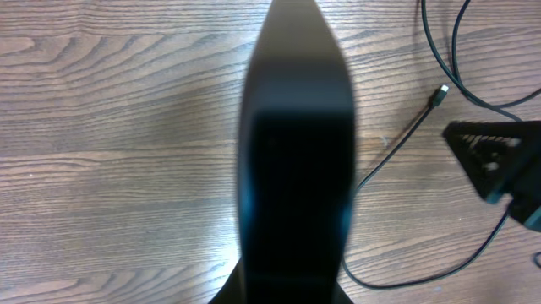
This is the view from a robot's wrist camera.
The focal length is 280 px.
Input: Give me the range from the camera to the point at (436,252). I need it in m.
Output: 0.408
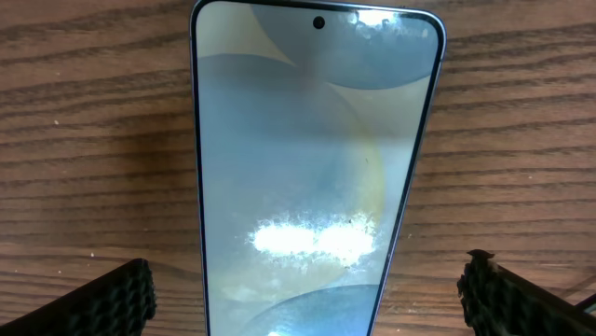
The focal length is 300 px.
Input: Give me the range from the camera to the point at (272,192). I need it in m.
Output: 0.110
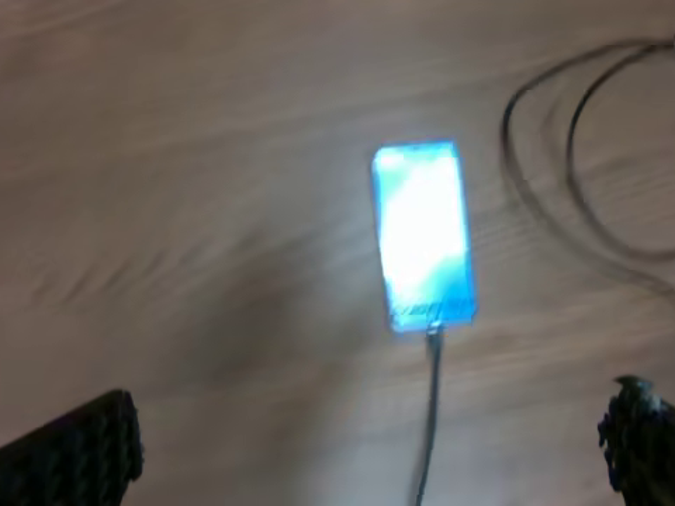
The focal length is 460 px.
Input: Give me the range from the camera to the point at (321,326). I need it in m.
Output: 0.402
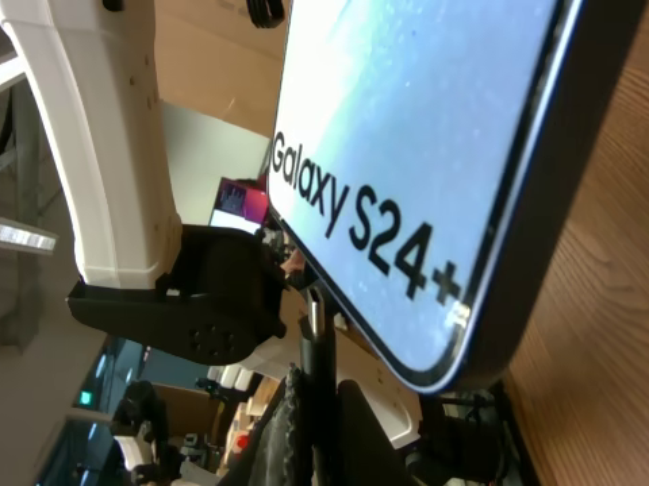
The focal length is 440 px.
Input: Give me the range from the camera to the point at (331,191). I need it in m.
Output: 0.070
